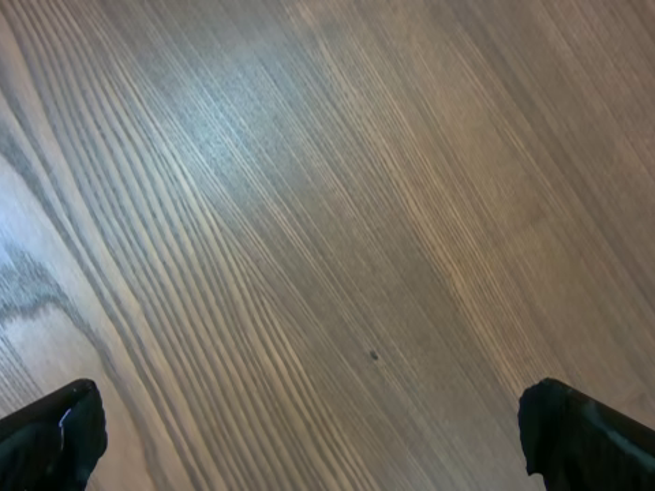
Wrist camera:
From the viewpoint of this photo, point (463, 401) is 32.6 cm away.
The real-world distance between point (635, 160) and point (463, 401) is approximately 24.7 cm.
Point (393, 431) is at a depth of 31.5 cm.
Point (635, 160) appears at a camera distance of 36.9 cm.
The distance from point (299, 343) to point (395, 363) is 7.1 cm.
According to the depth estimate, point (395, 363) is 31.9 cm from the camera.
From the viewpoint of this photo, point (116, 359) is 28.7 cm away.
